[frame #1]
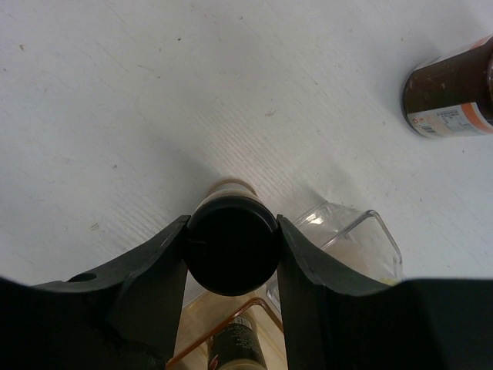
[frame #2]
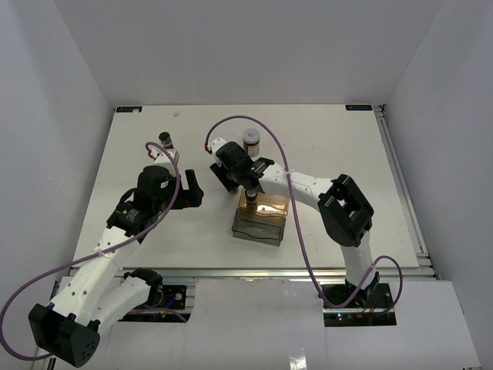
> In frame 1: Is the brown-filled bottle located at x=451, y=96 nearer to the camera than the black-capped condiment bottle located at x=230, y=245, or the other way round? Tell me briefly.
The black-capped condiment bottle, it seems.
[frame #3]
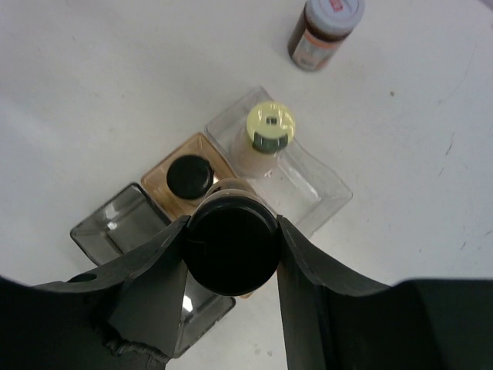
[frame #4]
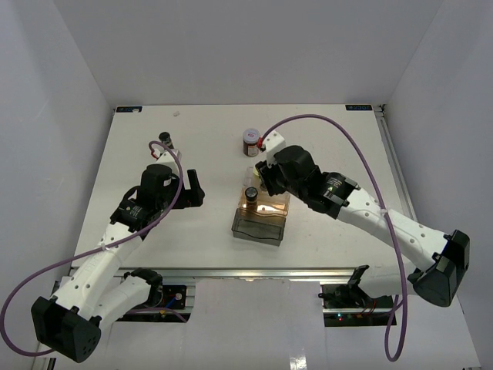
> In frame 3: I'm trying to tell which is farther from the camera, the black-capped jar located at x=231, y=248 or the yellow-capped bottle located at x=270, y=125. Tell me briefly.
I think the yellow-capped bottle.
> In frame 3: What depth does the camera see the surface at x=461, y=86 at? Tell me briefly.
419mm.
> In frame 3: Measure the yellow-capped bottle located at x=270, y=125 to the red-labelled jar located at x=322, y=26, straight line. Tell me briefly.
That's roughly 136mm.
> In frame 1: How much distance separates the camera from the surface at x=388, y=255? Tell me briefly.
225mm.
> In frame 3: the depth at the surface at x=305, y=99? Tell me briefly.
The surface at x=305, y=99 sits about 387mm away.
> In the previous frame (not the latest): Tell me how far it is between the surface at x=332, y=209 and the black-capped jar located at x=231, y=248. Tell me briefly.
It's about 281mm.
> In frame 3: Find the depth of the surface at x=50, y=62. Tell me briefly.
The surface at x=50, y=62 sits about 351mm away.
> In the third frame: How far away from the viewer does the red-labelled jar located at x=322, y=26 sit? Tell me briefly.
It's 313mm away.
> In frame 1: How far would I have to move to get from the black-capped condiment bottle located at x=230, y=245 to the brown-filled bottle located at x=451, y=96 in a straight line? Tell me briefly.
About 173mm apart.
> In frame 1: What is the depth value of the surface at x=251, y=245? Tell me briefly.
It's about 121mm away.
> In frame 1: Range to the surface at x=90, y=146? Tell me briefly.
I'd say 207mm.
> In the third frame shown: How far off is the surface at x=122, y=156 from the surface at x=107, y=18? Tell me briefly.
171mm
